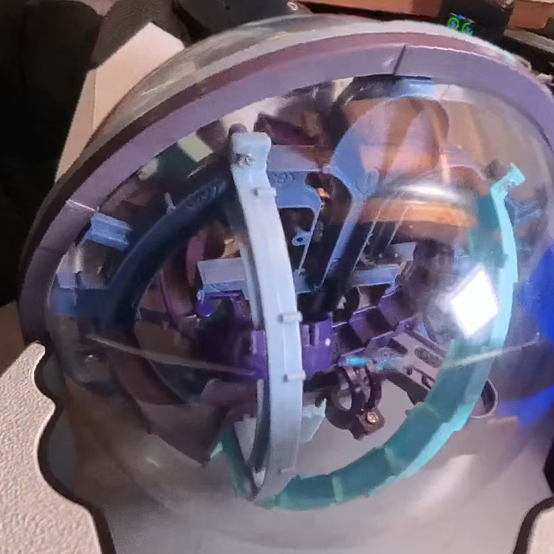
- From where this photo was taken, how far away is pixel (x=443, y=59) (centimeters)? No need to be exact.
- Maybe 11 cm.
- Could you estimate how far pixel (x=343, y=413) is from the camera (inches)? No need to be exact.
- 5 in.
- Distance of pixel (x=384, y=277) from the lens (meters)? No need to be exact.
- Somewhere near 0.12 m.
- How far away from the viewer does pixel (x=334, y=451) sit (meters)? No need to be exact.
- Depth: 0.12 m.
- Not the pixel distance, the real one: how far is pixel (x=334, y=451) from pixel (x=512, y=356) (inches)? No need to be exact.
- Looks like 2 in.
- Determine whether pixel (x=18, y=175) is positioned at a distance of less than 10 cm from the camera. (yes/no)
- No
